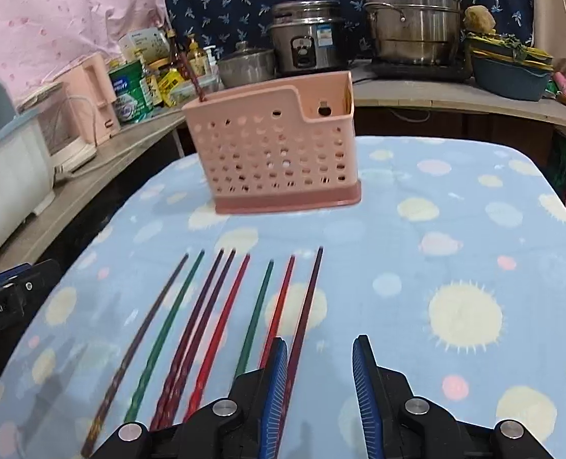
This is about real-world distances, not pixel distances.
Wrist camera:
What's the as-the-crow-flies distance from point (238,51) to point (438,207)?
859mm
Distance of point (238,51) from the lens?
898mm
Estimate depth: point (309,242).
320mm
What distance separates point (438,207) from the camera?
324mm
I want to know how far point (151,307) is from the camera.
296mm
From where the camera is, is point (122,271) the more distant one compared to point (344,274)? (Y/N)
Y
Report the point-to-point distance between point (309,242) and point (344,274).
60mm
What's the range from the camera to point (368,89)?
693mm
